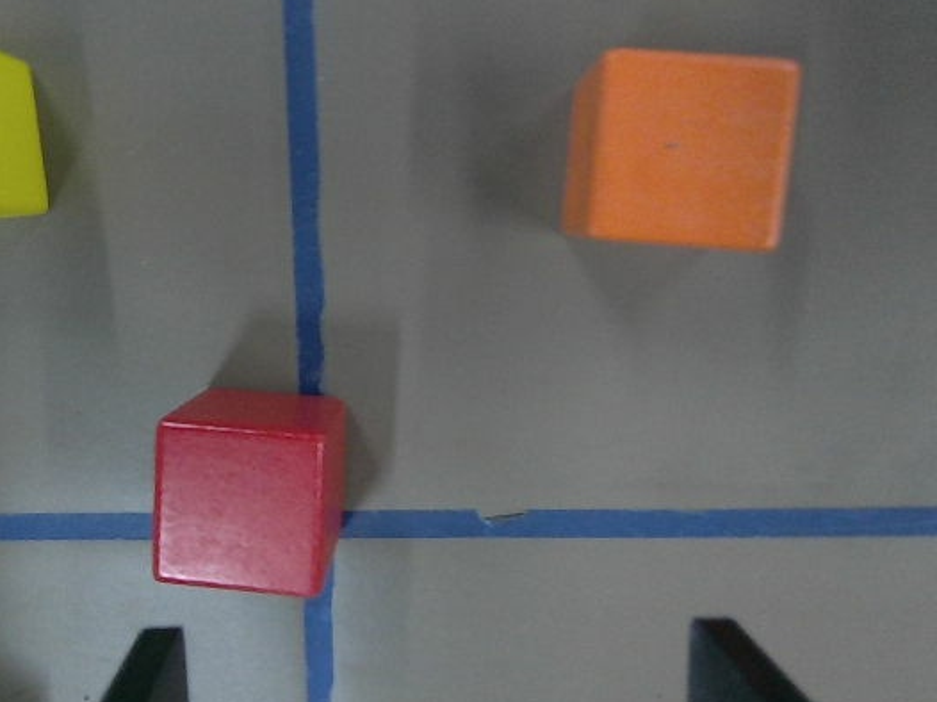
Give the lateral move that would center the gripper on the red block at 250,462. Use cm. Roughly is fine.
Something like 5 centimeters left.

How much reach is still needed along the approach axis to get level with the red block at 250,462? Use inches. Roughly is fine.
I'd say 3 inches.

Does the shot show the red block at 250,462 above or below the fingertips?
The red block at 250,462 appears above the fingertips in the shot.

